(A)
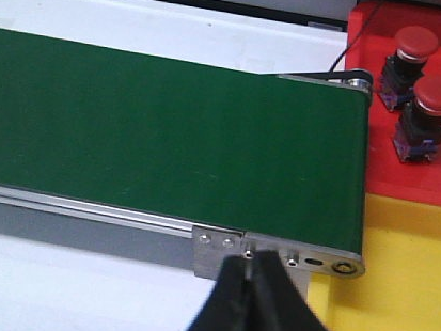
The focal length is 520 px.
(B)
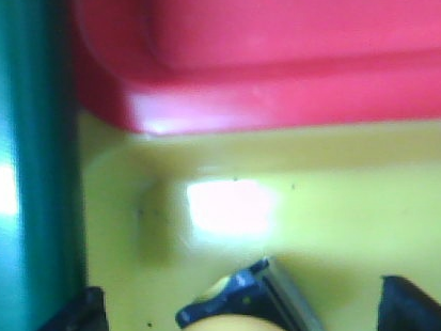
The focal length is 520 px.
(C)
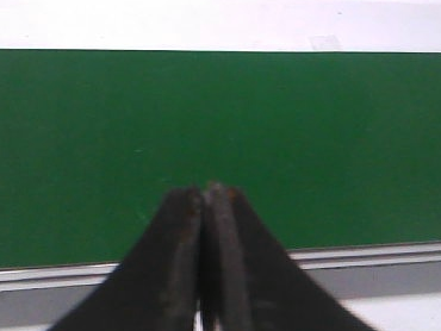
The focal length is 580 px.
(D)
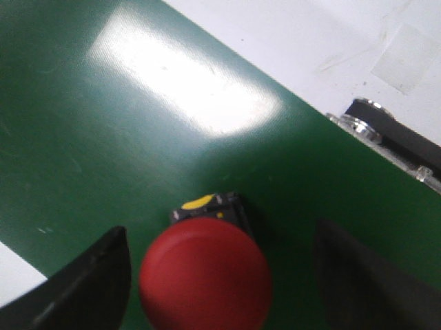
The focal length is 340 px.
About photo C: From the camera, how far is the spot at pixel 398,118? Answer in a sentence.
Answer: That's 38.3 centimetres.
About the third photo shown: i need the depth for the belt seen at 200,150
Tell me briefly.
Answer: About 34.1 centimetres.
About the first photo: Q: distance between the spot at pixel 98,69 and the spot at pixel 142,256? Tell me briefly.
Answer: Estimated: 15.2 centimetres.
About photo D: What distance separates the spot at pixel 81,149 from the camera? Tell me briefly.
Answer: Close to 17.1 centimetres.
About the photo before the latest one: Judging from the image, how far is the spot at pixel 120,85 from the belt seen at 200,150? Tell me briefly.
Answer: About 6.7 centimetres.
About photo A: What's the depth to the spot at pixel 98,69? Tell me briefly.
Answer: Around 42.6 centimetres.
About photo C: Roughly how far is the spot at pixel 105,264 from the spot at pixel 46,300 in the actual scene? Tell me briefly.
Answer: 7.6 centimetres or so.
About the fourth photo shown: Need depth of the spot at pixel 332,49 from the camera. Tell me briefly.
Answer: Around 23.5 centimetres.
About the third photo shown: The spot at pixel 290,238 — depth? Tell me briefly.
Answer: 31.8 centimetres.
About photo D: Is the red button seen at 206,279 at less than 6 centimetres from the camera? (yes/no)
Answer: no
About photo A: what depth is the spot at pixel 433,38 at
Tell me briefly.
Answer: Somewhere near 45.0 centimetres.
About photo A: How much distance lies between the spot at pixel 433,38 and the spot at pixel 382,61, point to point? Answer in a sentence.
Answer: I get 9.8 centimetres.
